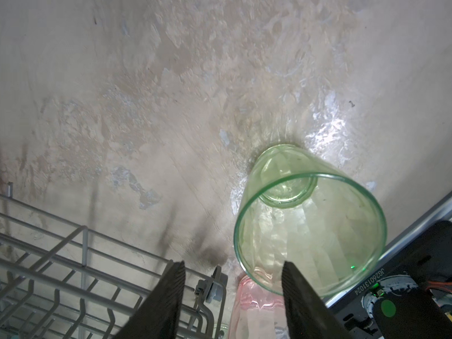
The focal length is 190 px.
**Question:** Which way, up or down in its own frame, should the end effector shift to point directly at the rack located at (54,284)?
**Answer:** Down

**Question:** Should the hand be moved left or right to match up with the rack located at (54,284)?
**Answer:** Left

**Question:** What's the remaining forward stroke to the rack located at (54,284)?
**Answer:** ~2.4cm

